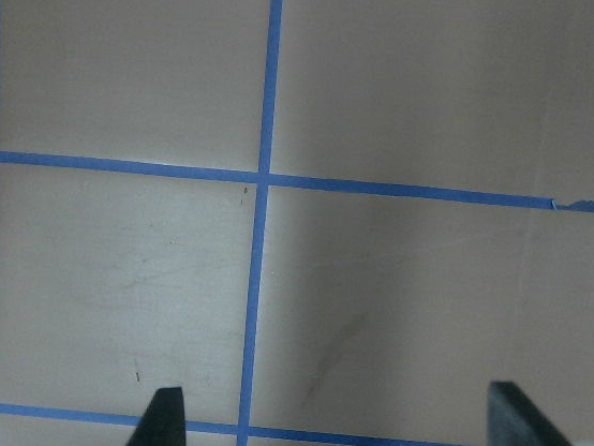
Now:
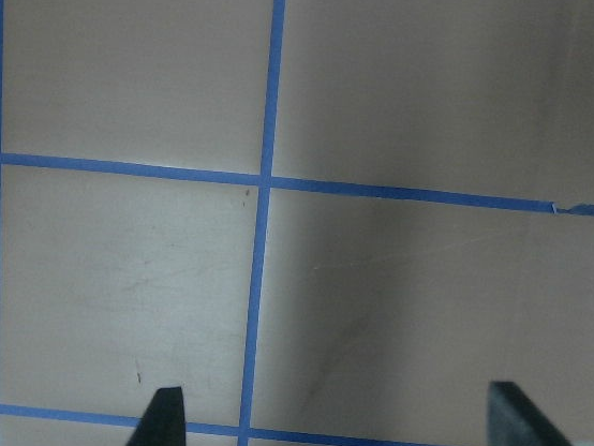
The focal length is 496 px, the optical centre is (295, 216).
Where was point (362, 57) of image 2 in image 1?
[360, 53]
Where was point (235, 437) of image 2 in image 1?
[234, 436]
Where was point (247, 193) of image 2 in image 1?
[245, 191]
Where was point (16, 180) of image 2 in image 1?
[13, 178]
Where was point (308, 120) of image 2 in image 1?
[306, 117]
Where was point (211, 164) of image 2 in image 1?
[209, 162]
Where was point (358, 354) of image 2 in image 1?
[357, 352]
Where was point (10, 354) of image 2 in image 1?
[8, 353]
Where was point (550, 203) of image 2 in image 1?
[550, 199]
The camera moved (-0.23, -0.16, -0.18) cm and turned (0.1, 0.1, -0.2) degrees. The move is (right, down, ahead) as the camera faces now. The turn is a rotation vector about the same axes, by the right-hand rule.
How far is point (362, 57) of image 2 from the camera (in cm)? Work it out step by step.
Same point in image 1: (360, 53)
Lens distortion: small
With the camera's turn undone = (360, 53) rotated by (-0.1, -0.1, 0.2) degrees = (360, 54)
Shift in y = 54 − 57 = -3 px, too small to triangulate
Depth ≈ 42.0 cm
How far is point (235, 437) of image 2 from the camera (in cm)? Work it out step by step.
Same point in image 1: (234, 436)
Lens distortion: small
With the camera's turn undone = (234, 436) rotated by (-0.1, -0.1, 0.2) degrees = (232, 437)
Shift in x = 232 − 235 = -3 px, too small to triangulate
Depth ≈ 47.1 cm
